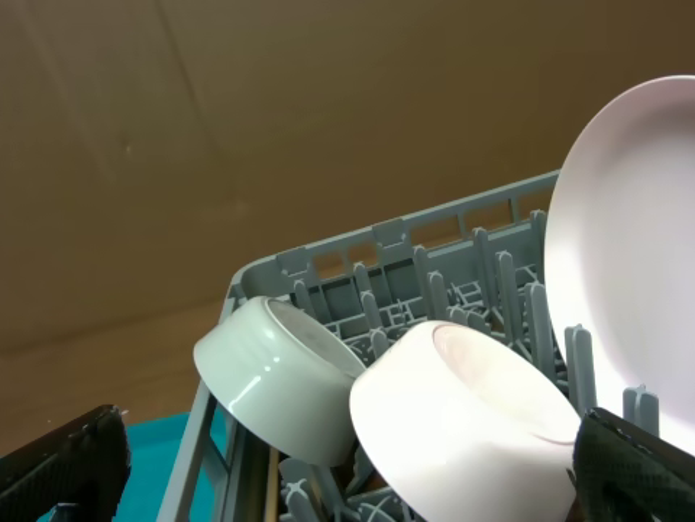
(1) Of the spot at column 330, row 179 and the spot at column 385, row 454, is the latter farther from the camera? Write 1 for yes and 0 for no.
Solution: 0
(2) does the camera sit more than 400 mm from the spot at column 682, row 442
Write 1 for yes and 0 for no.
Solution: 0
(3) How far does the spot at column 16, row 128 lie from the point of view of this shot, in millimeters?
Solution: about 553 mm
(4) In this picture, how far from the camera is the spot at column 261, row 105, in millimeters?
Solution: about 551 mm
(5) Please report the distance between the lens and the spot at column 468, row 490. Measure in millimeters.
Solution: about 174 mm
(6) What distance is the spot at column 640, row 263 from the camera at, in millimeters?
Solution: about 266 mm
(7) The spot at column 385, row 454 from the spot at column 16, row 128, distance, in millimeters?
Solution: about 596 mm
